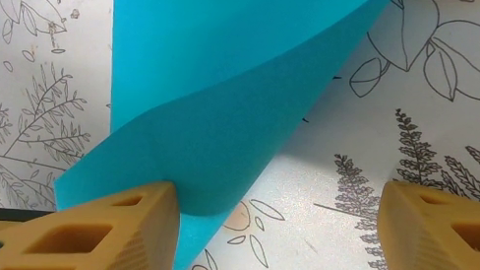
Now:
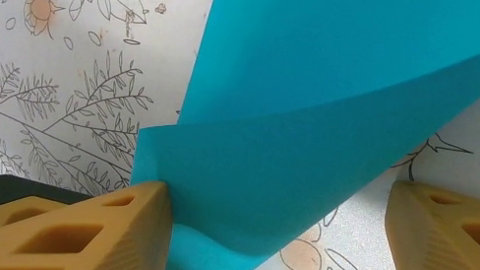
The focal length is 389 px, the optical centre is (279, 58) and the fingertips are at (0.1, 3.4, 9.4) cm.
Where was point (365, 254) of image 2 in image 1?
[281, 196]
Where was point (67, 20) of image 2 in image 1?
[3, 45]
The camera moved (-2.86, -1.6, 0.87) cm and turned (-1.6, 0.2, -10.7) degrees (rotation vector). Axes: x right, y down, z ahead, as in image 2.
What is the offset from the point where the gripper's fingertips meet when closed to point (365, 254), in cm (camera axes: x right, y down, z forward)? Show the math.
Match in image 1: (281, 196)
Lens distortion: small
Corrected for the turn = (281, 196) rotated by (1.6, -0.2, 10.7) degrees = (255, 182)
Disparity in x = 255 - 365 = -110 px
Pixels from centre = 255 - 279 = -24 px
Depth = (focal length * move right - pixels from centre * move ahead) / disparity = (389 * (-2.86) - (-24) * 0.87) / (-110) = (-1112.54 - (-20.88)) / (-110) = -1091.66 / (-110) = 9.9 cm
Right of the camera = (x - centre x) * depth / focal length = (365 - 279) * 9.9 / 389 = 2.2 cm
Down from the camera = (y - centre y) * depth / focal length = (254 - 58) * 9.9 / 389 = 5.0 cm
From the fingertips = (right, down, depth) - fingertips = (2.2, 5.0, 9.9) - (0.1, 3.4, 9.4) = (2.1, 1.6, 0.5) cm
Between the fingers? maybe
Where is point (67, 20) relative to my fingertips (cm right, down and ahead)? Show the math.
Match in image 1: (3, 45)
Lens distortion: small
Corrected for the turn = (3, 45) rotated by (1.6, -0.2, 10.7) degrees = (8, -17)
Disparity in x = 8 - 67 = -59 px
Pixels from centre = 8 - 279 = -271 px
Depth = (focal length * move right - pixels from centre * move ahead) / disparity = (389 * (-2.86) - (-271) * 0.87) / (-59) = (-1112.54 - (-235.77)) / (-59) = -876.77 / (-59) = 14.9 cm
Right of the camera = (x - centre x) * depth / focal length = (67 - 279) * 14.9 / 389 = -8.1 cm
Down from the camera = (y - centre y) * depth / focal length = (20 - 58) * 14.9 / 389 = -1.5 cm
From the fingertips = (right, down, depth) - fingertips = (-8.1, -1.5, 14.9) - (0.1, 3.4, 9.4) = (-8.2, -4.9, 5.5) cm
Between the fingers? no
